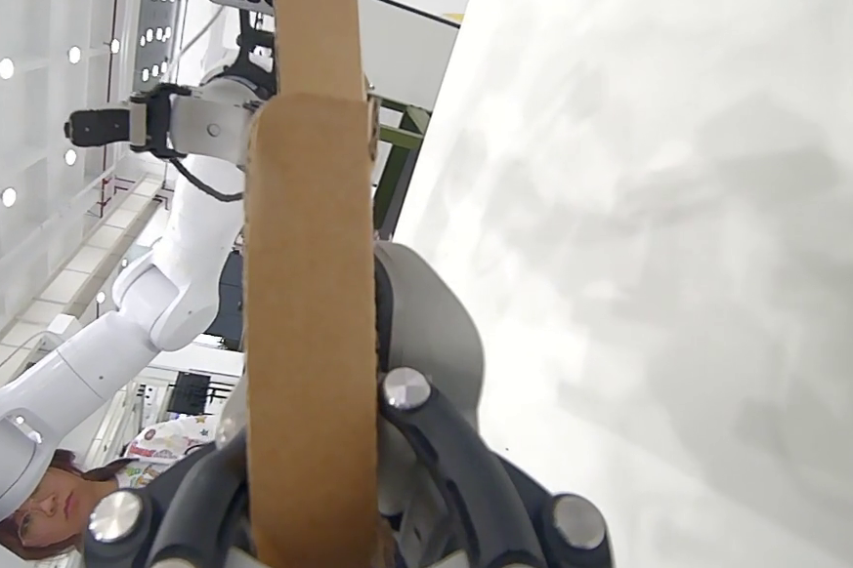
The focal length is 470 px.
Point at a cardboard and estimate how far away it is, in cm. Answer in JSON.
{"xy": [308, 171], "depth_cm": 8.1}
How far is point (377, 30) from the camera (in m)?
1.53
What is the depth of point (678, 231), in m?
0.24
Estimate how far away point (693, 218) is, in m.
0.24
